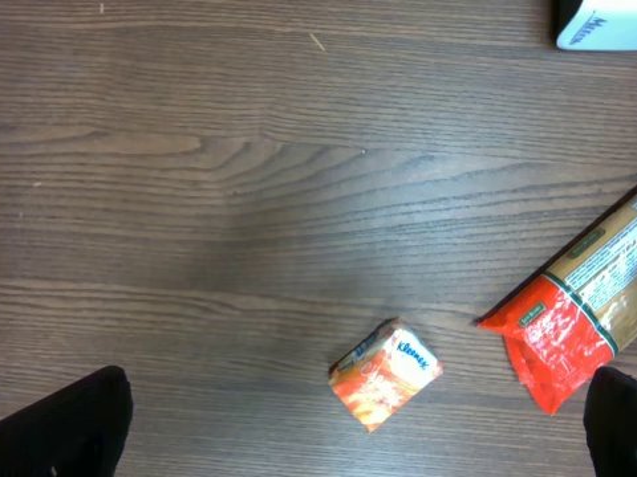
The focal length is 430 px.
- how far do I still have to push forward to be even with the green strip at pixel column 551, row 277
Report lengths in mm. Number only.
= 213
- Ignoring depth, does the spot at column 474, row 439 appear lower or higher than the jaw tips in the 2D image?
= lower
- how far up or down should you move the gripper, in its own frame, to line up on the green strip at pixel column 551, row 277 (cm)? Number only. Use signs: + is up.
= -10
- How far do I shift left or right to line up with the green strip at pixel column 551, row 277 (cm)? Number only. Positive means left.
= -15
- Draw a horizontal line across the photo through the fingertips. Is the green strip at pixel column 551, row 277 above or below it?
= above
